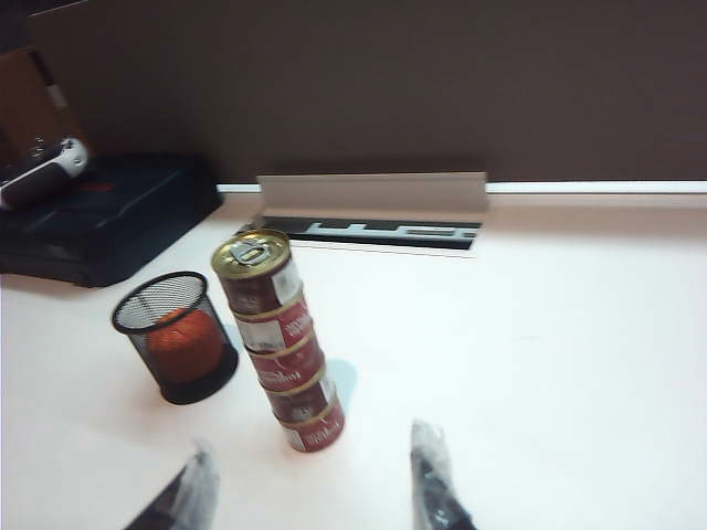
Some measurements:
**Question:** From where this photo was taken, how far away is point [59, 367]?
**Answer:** 590 mm

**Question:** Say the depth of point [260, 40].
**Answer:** 692 mm

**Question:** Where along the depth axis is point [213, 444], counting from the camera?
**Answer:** 443 mm

